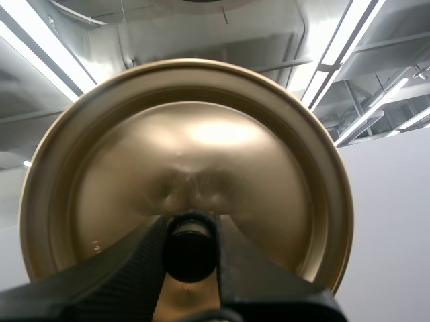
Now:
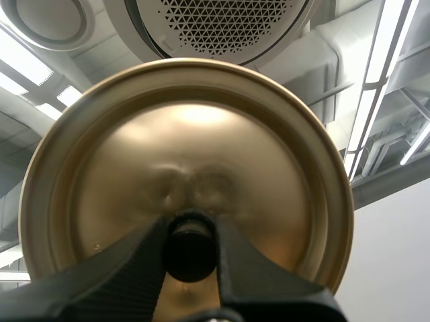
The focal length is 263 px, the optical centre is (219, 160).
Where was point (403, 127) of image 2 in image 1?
[338, 118]
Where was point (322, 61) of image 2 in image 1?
[289, 28]
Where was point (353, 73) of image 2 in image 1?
[313, 50]
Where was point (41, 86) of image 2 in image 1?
out of view
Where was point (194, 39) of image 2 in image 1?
out of view
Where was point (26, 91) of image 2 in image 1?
out of view
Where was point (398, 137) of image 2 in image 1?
[332, 126]
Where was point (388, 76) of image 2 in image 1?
[342, 62]
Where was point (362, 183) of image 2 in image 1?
hidden
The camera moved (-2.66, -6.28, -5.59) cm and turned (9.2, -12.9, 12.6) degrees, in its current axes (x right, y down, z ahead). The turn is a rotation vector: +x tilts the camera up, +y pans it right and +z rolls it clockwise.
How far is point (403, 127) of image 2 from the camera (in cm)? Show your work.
Match in image 1: (338, 118)
Lens distortion: small
Without the rotation = (338, 118) rotated by (-9.2, 12.9, -12.6) degrees = (405, 123)
Shift in y = 123 - 127 = -4 px, too small to triangulate
Depth by eye ≈ 485.9 cm
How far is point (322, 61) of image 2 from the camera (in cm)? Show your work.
Match in image 1: (289, 28)
Lens distortion: small
Without the rotation = (289, 28) rotated by (-9.2, 12.9, -12.6) degrees = (322, 51)
Shift in y = 51 - 61 = -10 px
Pixels from centre = 51 - 160 = -109 px
Depth = (focal length × move down - pixels from centre × move ahead) / shift = (263 × (-6.28) - (-109) × (-5.59)) / (-10) = (-1651.64 - 609.31) / (-10) = -2260.95 / (-10) = 226.1 cm
